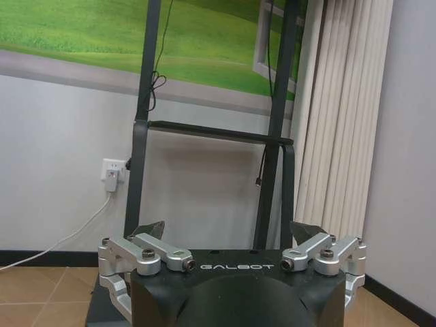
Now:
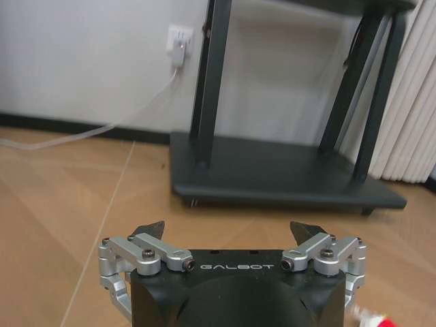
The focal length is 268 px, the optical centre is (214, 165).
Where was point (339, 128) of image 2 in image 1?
[265, 236]
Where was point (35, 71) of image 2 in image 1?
out of view
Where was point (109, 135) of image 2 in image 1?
[40, 262]
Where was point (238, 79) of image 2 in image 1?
[168, 198]
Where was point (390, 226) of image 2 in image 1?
out of view
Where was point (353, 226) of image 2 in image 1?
out of view
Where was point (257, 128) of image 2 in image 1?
[192, 241]
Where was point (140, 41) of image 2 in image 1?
[76, 173]
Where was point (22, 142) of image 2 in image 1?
out of view
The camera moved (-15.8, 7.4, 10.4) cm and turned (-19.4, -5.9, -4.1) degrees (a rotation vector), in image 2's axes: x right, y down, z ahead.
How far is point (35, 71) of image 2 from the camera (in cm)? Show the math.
In image 1: out of view, so can't triangulate
Estimated depth ≈ 89.8 cm
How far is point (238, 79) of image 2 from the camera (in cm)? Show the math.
In image 1: (168, 198)
Lens distortion: small
Without the rotation = (168, 198) rotated by (19.4, 5.9, 4.1) degrees = (197, 104)
Disparity in x = 197 - 238 = -41 px
Pixels from centre = 197 - 214 = -17 px
Depth = (focal length · move right - pixels from centre · move ahead) / disparity = (268 · (-15.8) - (-17) · 10.4) / (-41) = (-4234.4 - (-176.8)) / (-41) = -4057.6 / (-41) = 99.0 cm
